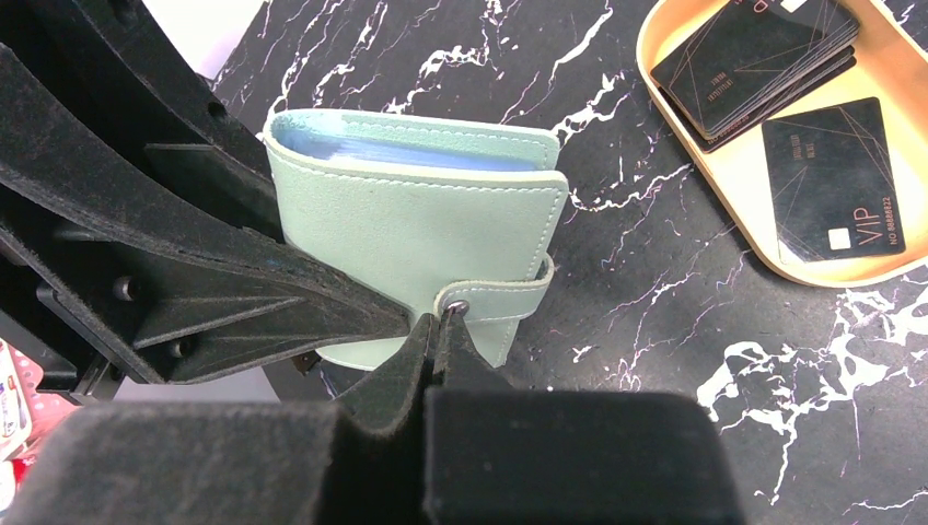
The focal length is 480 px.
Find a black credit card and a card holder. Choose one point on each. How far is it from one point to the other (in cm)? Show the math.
Black credit card: at (833, 188), depth ≈ 25.7 cm
Card holder: at (420, 199), depth ≈ 11.6 cm
Gap in the image plane ≈ 21.4 cm
Depth gap = 25.7 - 11.6 = 14.1 cm
Total distance = √(gap in the image plane² + depth gap²) = √(21.4² + 14.1²) = 25.6 cm
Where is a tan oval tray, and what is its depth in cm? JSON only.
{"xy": [888, 76], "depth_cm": 24.5}
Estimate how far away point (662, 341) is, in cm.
30.0
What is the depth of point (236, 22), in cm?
55.4
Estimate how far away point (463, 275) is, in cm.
13.9
